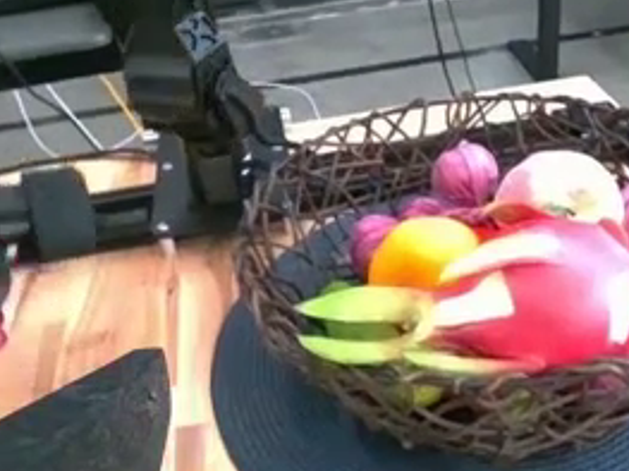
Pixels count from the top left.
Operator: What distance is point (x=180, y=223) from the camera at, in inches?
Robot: 26.1 in
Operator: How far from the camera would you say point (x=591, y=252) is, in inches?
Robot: 14.1 in
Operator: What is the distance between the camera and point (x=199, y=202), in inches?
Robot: 26.5 in
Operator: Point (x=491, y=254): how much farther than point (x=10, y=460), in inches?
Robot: 11.2 in
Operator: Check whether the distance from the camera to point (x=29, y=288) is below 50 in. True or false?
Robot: true
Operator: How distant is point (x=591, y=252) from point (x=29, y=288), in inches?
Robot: 18.4 in
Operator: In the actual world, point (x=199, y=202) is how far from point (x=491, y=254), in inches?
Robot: 14.4 in
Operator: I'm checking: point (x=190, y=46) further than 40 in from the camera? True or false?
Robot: false
